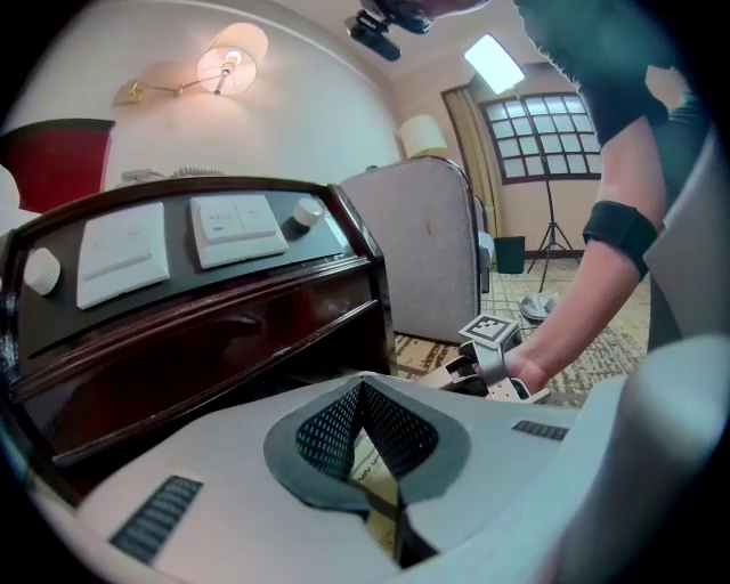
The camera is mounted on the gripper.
Q1. For point [322, 161] and point [391, 172], whose distance to the camera is larger?
a. point [322, 161]
b. point [391, 172]
A1. a

Q2. Tell me how far into the scene point [429, 410] sits, measured from the camera.
a. 6 centimetres
b. 9 centimetres
c. 18 centimetres
d. 13 centimetres
A2. a

Q3. Tell me how far it is between point [432, 362] and point [322, 161].
a. 58 centimetres
b. 32 centimetres
c. 107 centimetres
d. 195 centimetres
A3. c

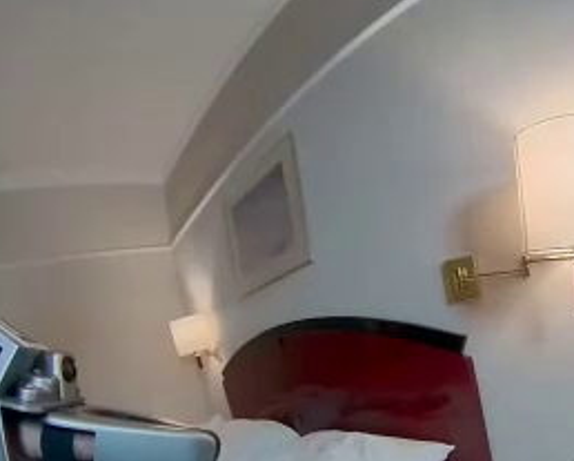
Q4. For point [559, 319] and point [179, 185], whose distance to the camera is larger?
a. point [179, 185]
b. point [559, 319]
A4. a

Q5. Tell me how far into the scene point [497, 123] sits, measured from the camera.
a. 83 centimetres
b. 158 centimetres
A5. a

Q6. Tell me how far it is between point [139, 183] and point [559, 319].
a. 353 centimetres
b. 521 centimetres
A6. a

